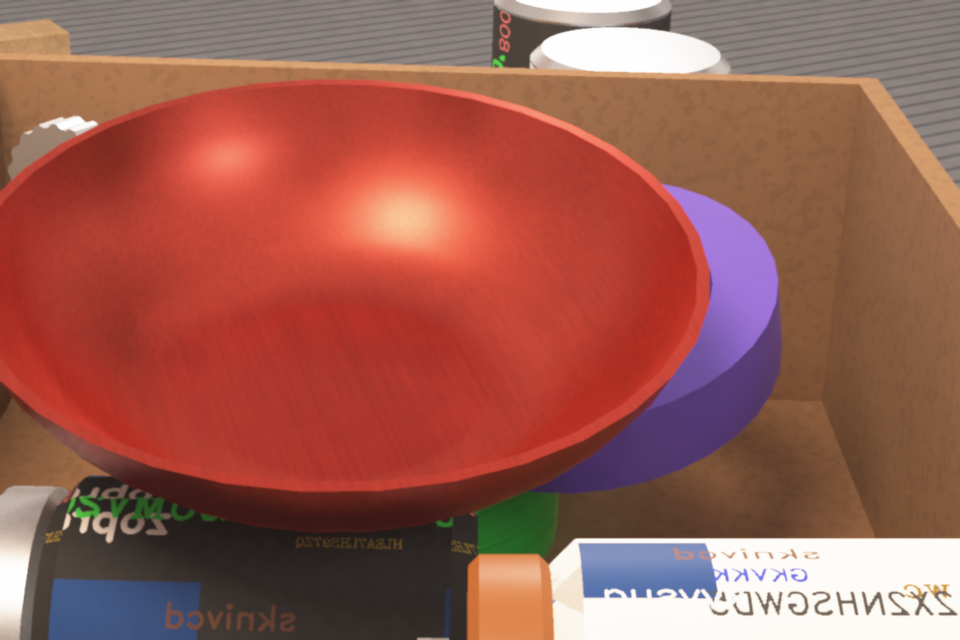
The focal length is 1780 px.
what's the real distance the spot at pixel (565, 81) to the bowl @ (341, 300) 15.3 centimetres
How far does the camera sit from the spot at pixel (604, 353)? 43.7 centimetres
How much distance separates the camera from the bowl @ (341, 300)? 47.2 centimetres
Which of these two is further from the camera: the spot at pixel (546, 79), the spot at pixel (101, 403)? the spot at pixel (546, 79)
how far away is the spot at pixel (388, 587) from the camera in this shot 39.4 centimetres
